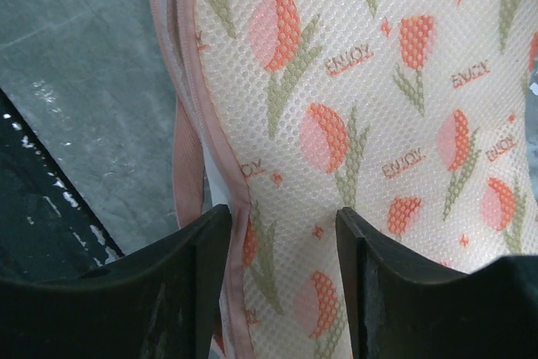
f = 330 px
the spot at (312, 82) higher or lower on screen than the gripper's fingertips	higher
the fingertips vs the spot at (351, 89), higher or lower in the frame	lower
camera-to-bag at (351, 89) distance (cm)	13.8
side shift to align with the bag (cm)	2.9 right
